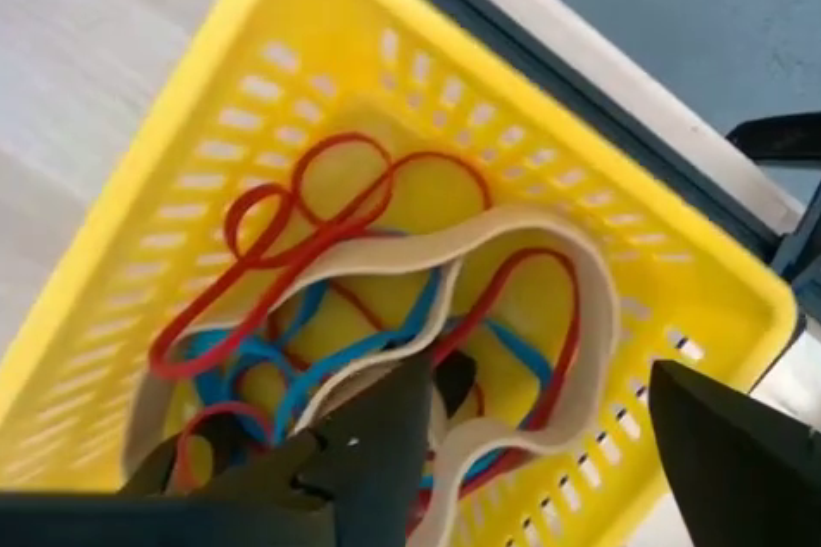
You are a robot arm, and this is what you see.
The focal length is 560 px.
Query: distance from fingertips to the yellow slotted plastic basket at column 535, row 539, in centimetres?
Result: 4.8 cm
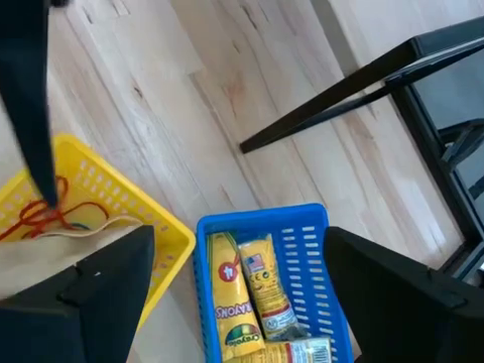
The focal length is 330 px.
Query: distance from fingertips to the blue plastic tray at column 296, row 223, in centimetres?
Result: 18.4 cm
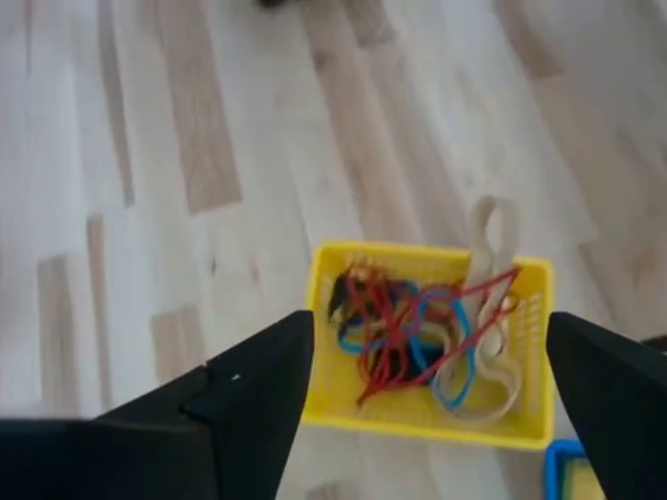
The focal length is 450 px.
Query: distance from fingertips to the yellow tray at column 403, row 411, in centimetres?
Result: 21.7 cm
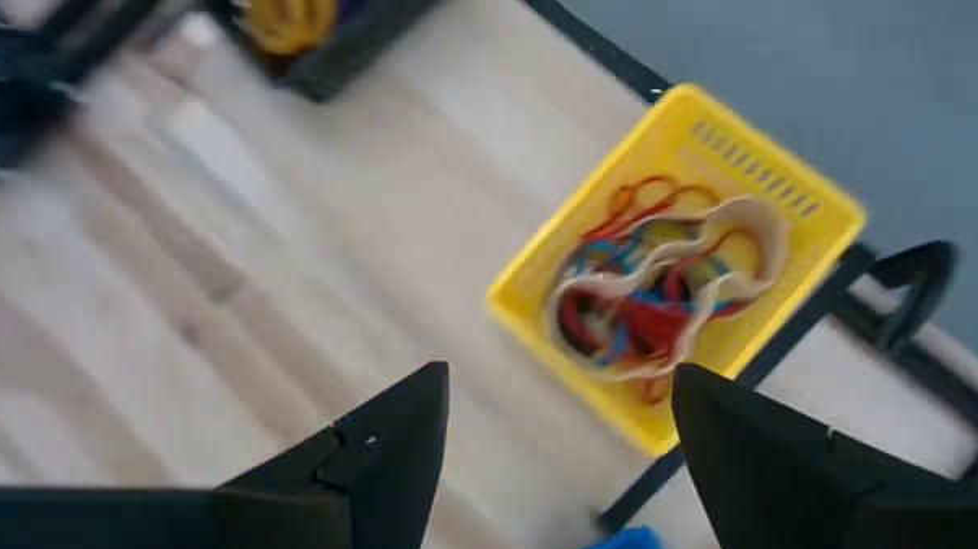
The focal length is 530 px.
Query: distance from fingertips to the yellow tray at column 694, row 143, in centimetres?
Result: 21.5 cm
